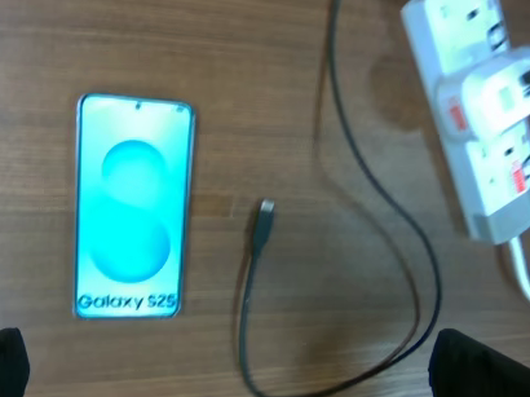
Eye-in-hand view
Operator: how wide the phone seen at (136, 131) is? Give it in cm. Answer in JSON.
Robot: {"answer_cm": 7.1}
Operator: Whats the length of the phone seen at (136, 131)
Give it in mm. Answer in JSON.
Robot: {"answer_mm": 145}
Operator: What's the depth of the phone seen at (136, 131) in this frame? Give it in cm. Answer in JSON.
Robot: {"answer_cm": 26.3}
